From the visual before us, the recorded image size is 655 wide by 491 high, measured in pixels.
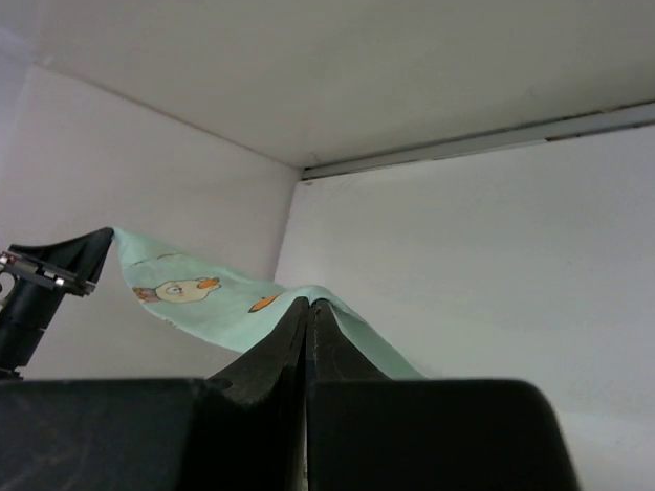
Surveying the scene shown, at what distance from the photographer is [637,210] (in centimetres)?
45.4

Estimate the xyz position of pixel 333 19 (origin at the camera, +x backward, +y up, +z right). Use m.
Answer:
(-0.465, 0.255, 0.007)

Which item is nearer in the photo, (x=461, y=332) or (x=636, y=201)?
(x=636, y=201)

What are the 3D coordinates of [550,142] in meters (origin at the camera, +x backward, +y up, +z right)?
(-0.554, 0.138, 0.300)

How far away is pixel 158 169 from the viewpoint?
33.40 inches

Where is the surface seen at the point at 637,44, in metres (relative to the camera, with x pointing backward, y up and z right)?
(-0.401, 0.196, 0.302)

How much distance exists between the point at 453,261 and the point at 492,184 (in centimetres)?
12.5

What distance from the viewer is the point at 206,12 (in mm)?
504

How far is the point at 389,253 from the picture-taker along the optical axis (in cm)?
72.3

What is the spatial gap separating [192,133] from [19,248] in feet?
1.469

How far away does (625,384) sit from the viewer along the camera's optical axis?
0.421m

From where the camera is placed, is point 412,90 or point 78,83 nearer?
point 412,90

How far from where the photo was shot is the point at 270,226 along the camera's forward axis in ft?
3.318

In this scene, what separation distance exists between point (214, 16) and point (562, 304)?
1.793 ft

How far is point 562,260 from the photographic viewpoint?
500mm

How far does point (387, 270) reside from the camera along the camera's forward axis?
716 mm

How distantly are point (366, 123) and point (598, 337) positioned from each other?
0.464m

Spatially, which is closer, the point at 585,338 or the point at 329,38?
the point at 585,338

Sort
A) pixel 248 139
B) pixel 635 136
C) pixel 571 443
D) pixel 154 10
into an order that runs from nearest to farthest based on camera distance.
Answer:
pixel 571 443 < pixel 635 136 < pixel 154 10 < pixel 248 139

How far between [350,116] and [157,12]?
31.6 centimetres

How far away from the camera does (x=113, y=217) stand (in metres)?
0.803

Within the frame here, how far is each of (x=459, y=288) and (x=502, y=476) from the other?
0.597 metres

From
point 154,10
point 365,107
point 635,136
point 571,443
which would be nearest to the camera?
point 571,443
